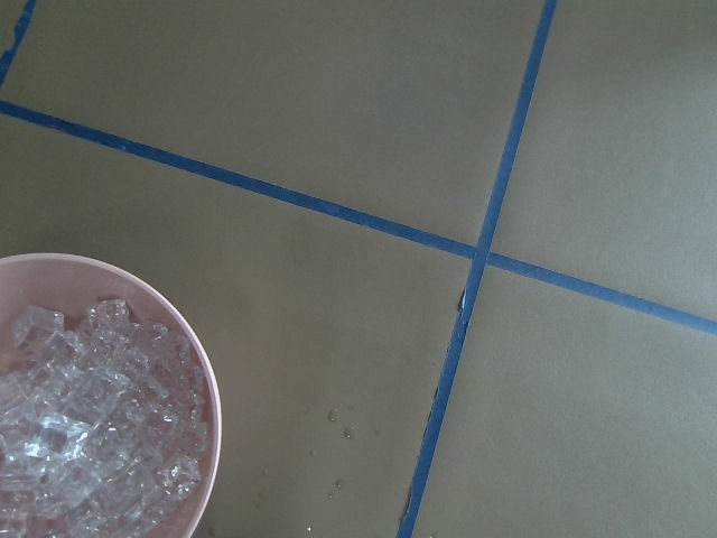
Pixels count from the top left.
the point at (150, 27) to the point at (344, 382) dist (mm) = 322
Euclidean the point at (492, 364)–the point at (565, 229) (mm) = 122
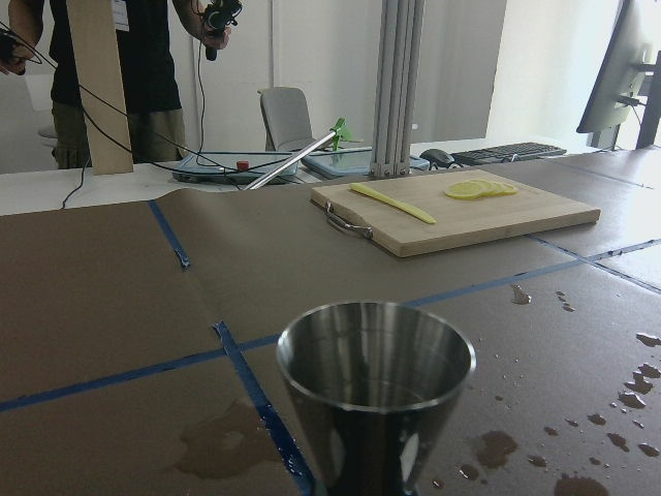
the point at (341, 382) to the point at (226, 213) dist (mm) = 489
Euclidean the point at (101, 457)–the point at (434, 337) (mm) = 202
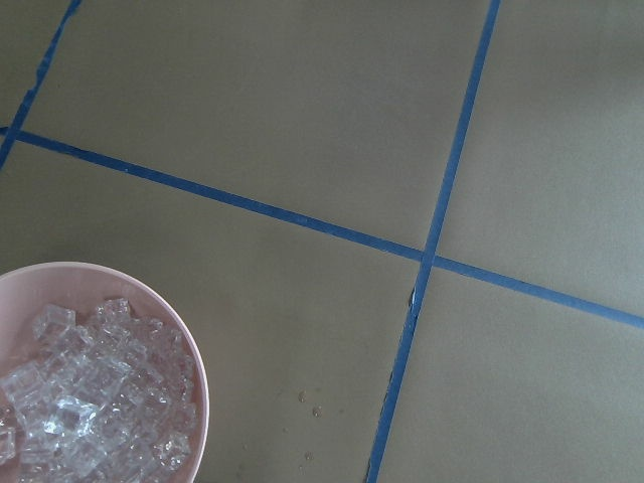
the point at (285, 51) to the point at (536, 177) dist (mm) = 273
Euclidean the point at (346, 409)–the point at (132, 385) (mm) = 174
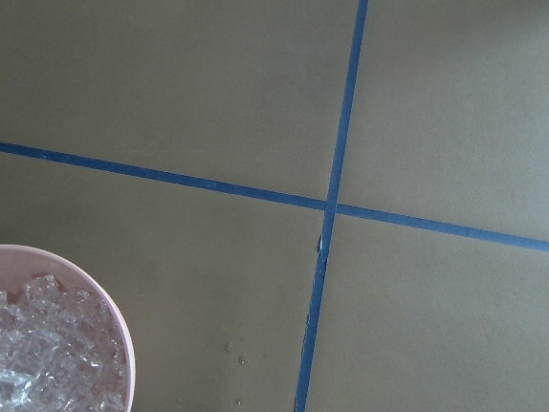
the point at (76, 9) to the point at (243, 400) dist (mm) = 436
Euclidean the point at (234, 380)–the point at (314, 56) (mm) = 336
